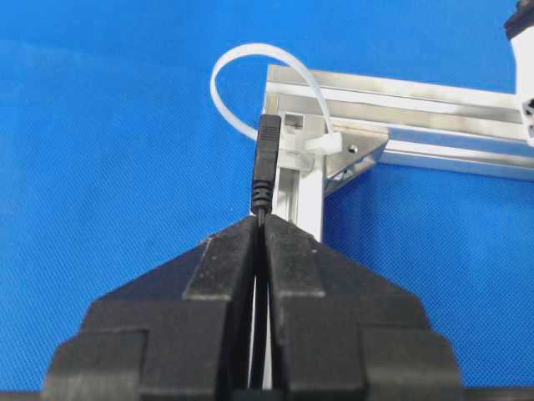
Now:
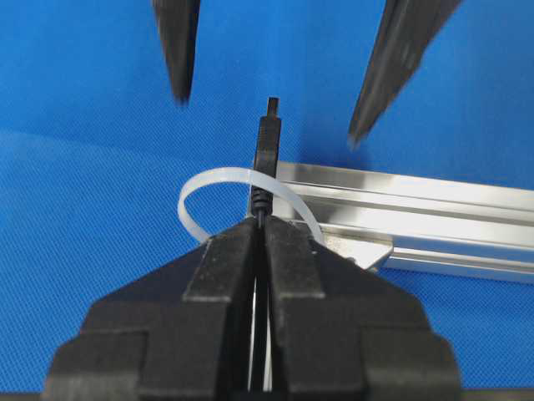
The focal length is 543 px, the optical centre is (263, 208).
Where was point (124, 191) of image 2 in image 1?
[156, 99]
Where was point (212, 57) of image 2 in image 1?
out of view
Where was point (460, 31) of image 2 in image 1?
out of view
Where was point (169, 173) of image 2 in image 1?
[195, 85]
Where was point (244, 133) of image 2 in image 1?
hidden
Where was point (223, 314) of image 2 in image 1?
on the gripper
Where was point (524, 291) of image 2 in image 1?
[501, 184]
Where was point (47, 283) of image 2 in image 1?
[93, 171]
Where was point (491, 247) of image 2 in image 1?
[471, 138]
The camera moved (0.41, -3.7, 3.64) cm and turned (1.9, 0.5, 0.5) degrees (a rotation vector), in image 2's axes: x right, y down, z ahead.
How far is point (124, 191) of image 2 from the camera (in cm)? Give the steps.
Match in image 1: (156, 99)
Lens distortion: small
With the camera's turn undone = (156, 99) rotated by (-1.9, -0.5, -0.5) degrees = (151, 118)
Shift in y = 118 − 191 = -73 px
Pixels from centre = 118 − 208 = -90 px
Depth = (focal length × move down − pixels from centre × move ahead) / shift = (543 × (-3.7) − (-90) × 3.64) / (-73) = (-2009.1 − (-327.6)) / (-73) = -1681.5 / (-73) = 23.0 cm
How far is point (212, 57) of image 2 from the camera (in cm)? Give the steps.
Match in image 1: out of view, so can't triangulate
Estimated depth ≈ 26.9 cm
